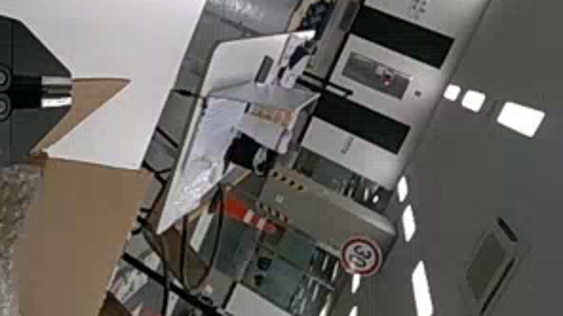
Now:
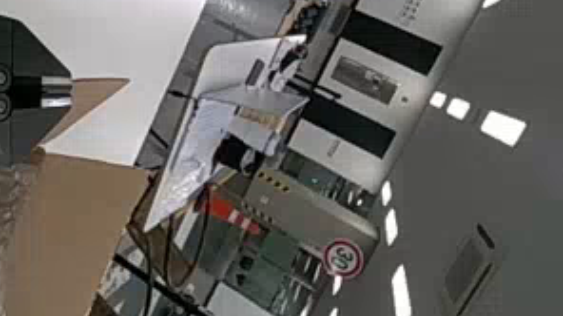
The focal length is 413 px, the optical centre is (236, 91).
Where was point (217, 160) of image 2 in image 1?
[229, 160]
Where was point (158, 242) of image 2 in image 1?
[173, 244]
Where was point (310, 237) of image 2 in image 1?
[327, 235]
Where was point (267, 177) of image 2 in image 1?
[281, 177]
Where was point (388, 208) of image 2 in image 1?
[405, 204]
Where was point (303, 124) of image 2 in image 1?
[315, 122]
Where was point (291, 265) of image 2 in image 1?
[309, 264]
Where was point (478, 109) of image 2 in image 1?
[494, 101]
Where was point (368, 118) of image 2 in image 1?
[381, 114]
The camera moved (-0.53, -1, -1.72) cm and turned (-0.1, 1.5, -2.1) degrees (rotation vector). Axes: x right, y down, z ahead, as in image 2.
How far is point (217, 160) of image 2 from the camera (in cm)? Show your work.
In image 1: (229, 160)
Lens distortion: small
With the camera's turn undone = (229, 160) rotated by (0.1, -1.5, 2.1) degrees = (216, 159)
Shift in x = 216 − 217 = -1 px, too small to triangulate
Estimated depth ≈ 156.5 cm
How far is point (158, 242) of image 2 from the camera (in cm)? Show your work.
In image 1: (173, 244)
Lens distortion: small
With the camera's turn undone = (173, 244) rotated by (0.1, -1.5, 2.1) degrees = (156, 241)
Shift in x = 156 − 158 = -2 px, too small to triangulate
Estimated depth ≈ 202.7 cm
